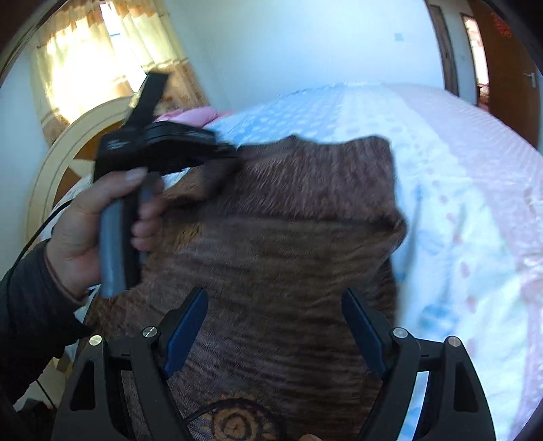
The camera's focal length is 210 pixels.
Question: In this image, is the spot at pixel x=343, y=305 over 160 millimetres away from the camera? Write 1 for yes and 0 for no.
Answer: 0

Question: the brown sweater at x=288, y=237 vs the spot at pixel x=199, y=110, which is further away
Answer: The spot at pixel x=199, y=110

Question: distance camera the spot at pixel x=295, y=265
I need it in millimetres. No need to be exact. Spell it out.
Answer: One hundred sixty-nine millimetres

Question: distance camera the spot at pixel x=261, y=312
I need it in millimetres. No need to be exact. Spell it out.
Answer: One hundred forty-eight millimetres

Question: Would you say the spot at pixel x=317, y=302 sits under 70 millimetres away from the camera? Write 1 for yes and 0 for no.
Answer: 0

